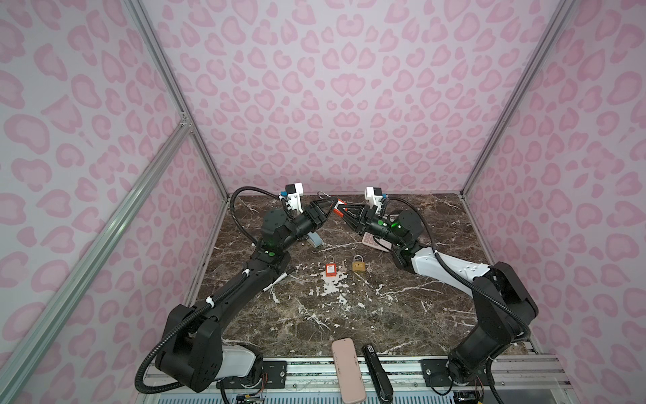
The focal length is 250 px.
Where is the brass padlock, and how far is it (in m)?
(360, 266), 0.967 m
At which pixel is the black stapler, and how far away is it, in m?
(384, 389), 0.686 m
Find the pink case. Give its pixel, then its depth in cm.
(350, 382), 71.3 cm
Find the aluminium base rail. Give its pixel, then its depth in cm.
(548, 379), 74.2 cm
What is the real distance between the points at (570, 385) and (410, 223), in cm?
69.7
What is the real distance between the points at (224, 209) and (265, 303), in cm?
55.4
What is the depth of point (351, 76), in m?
0.865
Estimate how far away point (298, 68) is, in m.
0.848
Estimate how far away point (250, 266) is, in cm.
57.0
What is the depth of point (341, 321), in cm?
85.0
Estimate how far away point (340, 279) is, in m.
0.948
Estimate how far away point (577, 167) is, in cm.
70.6
